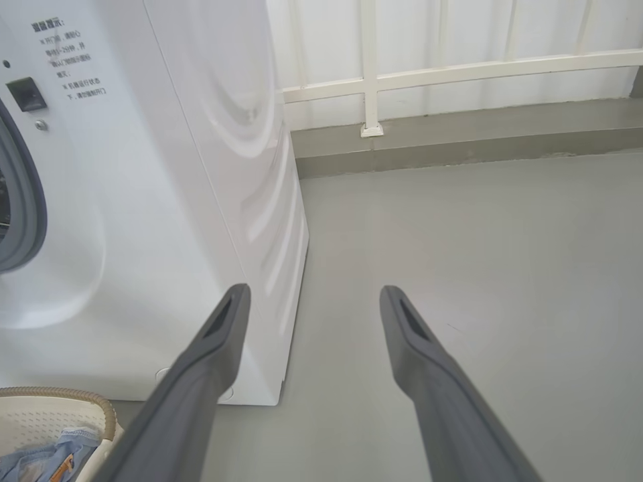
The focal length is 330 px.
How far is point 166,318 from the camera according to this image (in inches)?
13.47

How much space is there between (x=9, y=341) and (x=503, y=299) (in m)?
0.747

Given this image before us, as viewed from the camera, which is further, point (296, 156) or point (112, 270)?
point (296, 156)

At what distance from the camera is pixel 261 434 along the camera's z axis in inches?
17.84

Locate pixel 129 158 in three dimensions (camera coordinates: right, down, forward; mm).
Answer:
(-136, -58, 225)

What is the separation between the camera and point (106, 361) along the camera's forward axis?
1.361ft

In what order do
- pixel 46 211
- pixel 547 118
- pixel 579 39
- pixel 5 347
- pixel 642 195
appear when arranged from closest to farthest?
pixel 46 211
pixel 5 347
pixel 642 195
pixel 579 39
pixel 547 118

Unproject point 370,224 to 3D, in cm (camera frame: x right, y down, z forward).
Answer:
(11.6, -3.9, 80.2)

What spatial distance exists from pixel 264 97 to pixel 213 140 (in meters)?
0.194

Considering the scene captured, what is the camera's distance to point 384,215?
0.822m

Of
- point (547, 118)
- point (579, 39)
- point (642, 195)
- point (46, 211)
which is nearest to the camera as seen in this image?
point (46, 211)

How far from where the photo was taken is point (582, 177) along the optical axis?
2.710ft

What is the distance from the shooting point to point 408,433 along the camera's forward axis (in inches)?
16.96

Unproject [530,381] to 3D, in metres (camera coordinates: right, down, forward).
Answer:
(0.287, 0.193, 0.463)

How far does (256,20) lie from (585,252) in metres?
0.693

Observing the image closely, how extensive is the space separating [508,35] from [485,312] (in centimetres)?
75.8

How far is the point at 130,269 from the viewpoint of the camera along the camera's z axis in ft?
0.974

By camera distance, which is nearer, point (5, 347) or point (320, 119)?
point (5, 347)

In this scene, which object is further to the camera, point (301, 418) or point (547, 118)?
point (547, 118)

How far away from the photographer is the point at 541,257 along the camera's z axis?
0.643m

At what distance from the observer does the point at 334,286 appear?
65.8cm

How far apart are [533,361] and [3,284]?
2.308 feet

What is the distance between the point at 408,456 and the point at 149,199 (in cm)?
41.6
